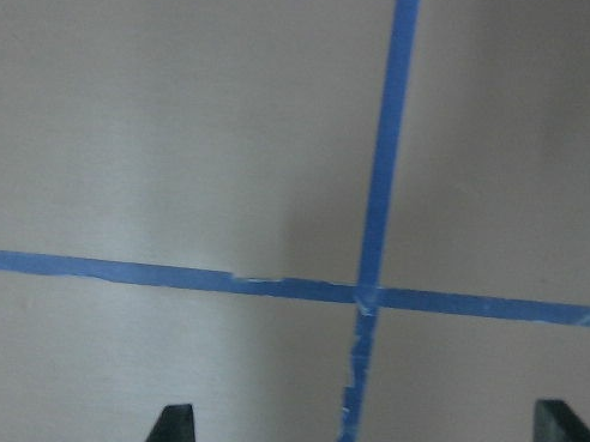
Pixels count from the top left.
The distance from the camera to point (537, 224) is 24 cm.
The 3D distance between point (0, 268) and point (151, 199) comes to 8 cm.
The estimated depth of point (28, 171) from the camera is 25 cm.
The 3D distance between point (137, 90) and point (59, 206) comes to 6 cm.
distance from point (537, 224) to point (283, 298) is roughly 12 cm
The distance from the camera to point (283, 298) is 26 cm.
